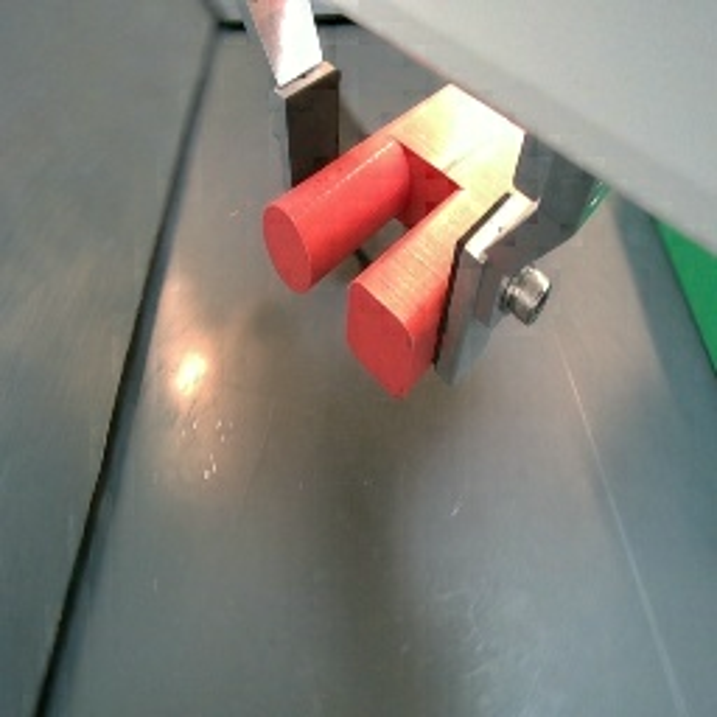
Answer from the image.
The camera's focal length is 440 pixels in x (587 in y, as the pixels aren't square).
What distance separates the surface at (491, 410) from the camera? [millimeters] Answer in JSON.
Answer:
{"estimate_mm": 236}
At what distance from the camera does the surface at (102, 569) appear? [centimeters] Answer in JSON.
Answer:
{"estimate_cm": 20.0}
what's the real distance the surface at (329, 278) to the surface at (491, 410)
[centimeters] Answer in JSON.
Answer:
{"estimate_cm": 11.8}
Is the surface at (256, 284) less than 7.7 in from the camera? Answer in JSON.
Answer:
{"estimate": false}
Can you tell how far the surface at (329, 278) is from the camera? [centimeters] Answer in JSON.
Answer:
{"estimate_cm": 28.5}
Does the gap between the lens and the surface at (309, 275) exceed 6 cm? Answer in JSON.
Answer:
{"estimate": true}
